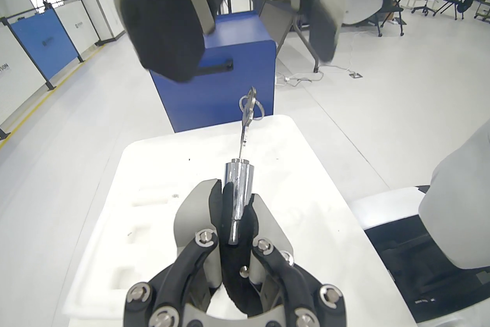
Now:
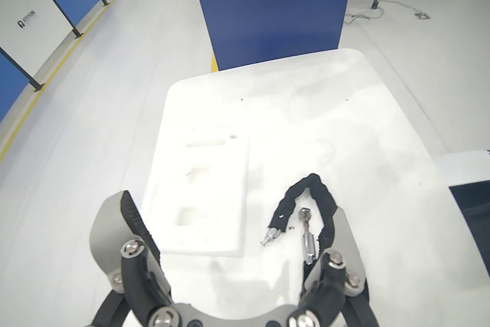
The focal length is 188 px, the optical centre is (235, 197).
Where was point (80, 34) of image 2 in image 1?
[53, 87]
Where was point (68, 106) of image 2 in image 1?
[32, 156]
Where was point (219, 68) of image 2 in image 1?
[173, 130]
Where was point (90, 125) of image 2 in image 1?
[52, 175]
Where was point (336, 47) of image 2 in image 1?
[271, 113]
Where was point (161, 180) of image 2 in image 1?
[102, 241]
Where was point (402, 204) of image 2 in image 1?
[323, 251]
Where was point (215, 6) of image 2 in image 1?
[166, 82]
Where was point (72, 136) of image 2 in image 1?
[32, 187]
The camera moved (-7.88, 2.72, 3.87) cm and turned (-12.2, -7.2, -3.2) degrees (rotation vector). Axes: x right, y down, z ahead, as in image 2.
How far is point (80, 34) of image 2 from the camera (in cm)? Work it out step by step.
Match in image 1: (53, 87)
Lens distortion: too large to triangulate
Depth by eye ≈ 277.2 cm
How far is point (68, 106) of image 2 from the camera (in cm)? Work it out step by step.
Match in image 1: (32, 156)
Lens distortion: too large to triangulate
Depth by eye ≈ 184.2 cm
